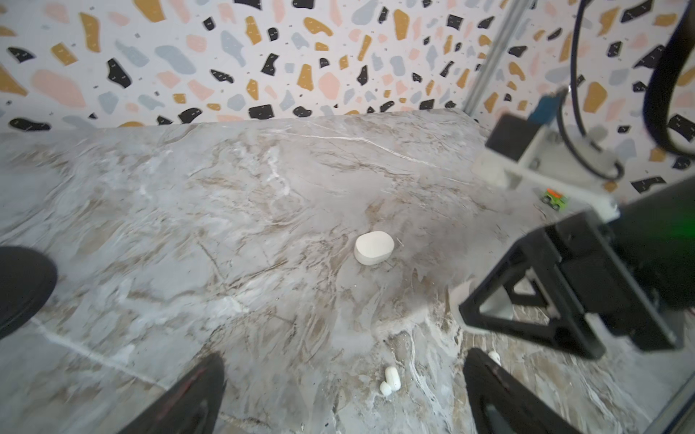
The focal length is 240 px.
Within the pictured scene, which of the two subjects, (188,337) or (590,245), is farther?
(188,337)

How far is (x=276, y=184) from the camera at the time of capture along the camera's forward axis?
1.420 ft

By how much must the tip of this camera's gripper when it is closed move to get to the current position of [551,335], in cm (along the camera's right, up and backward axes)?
(11.8, -0.5, -4.2)

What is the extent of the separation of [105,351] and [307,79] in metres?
0.573

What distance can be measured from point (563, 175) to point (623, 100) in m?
0.635

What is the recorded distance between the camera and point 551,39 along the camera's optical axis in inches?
23.58

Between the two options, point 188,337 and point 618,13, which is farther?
point 618,13

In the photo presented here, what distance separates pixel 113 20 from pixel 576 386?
81.9 centimetres

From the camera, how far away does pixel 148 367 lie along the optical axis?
0.241 metres

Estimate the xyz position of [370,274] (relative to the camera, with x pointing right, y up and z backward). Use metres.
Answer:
(0.039, -0.061, -0.346)

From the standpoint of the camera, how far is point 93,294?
27.4 centimetres

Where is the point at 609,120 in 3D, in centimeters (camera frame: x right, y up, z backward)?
(59.7, 22.8, -54.4)

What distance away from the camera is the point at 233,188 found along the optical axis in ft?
1.349

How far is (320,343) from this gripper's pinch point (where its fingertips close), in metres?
0.201

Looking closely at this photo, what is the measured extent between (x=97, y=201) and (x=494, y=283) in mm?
502

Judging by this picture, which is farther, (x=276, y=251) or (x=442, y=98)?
(x=442, y=98)

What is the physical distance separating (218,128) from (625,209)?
1.961 ft

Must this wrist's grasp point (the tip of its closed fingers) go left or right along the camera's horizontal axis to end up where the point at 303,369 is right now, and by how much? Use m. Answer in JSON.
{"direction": "left", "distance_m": 0.041}

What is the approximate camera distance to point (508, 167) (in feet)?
0.564

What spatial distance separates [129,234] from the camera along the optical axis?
0.328 m

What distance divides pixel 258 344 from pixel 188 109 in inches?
19.39

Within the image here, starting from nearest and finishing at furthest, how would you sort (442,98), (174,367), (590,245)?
(590,245), (174,367), (442,98)

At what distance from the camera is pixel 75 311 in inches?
10.29

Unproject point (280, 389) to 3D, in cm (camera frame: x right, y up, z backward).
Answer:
(-6.3, -15.2, -24.6)

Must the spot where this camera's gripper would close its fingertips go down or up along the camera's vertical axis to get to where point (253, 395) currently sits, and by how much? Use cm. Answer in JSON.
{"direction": "down", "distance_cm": 10.3}

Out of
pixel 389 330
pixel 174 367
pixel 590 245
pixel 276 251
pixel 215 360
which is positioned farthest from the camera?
pixel 276 251

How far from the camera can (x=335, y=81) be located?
60.0cm
